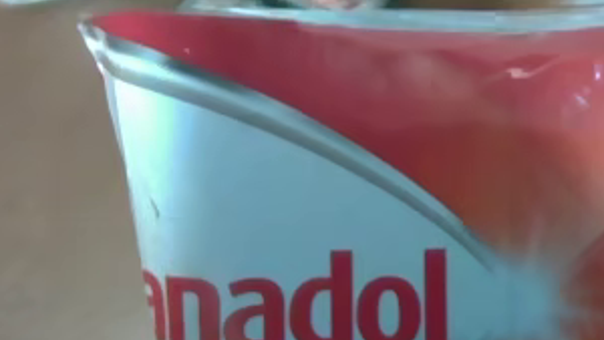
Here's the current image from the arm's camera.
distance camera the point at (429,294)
5.8 cm
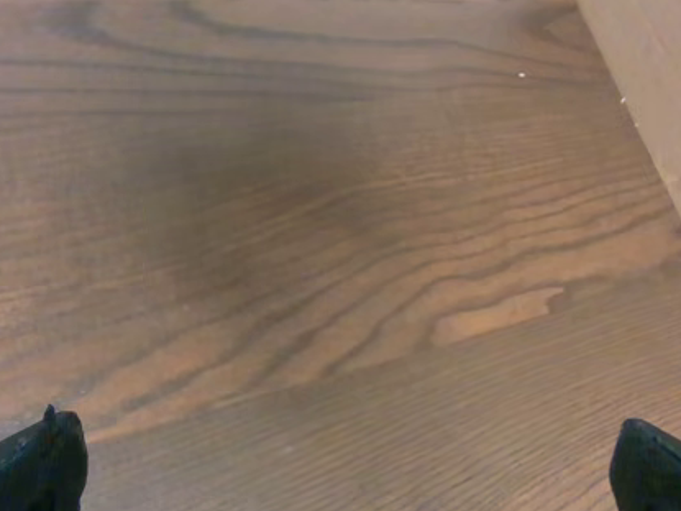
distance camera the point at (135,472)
27.9 cm
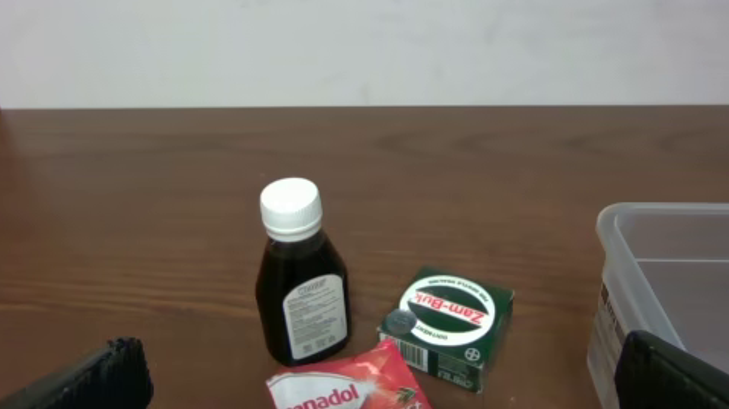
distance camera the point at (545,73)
56.9 cm
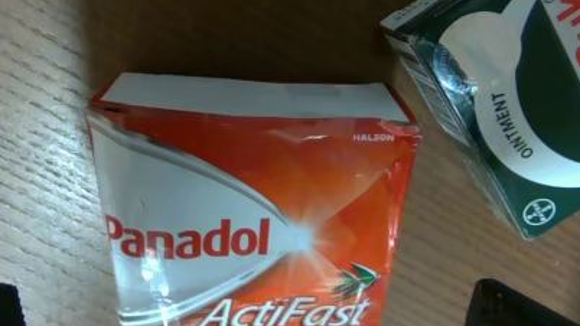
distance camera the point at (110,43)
11.4 cm
